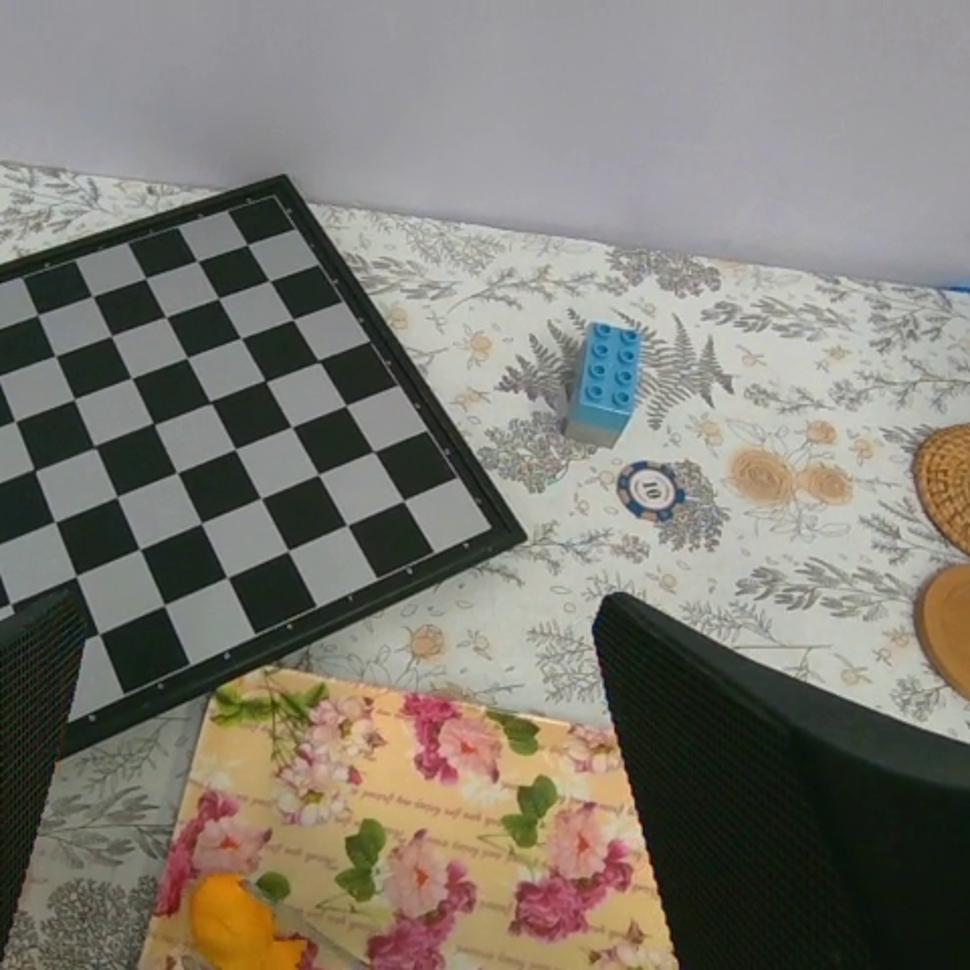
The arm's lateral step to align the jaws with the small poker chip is 0.179 metres right.
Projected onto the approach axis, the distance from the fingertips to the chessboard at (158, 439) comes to 0.262 metres.
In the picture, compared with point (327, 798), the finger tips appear higher.
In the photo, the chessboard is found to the left of the gripper.
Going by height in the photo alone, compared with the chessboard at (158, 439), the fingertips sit lower.
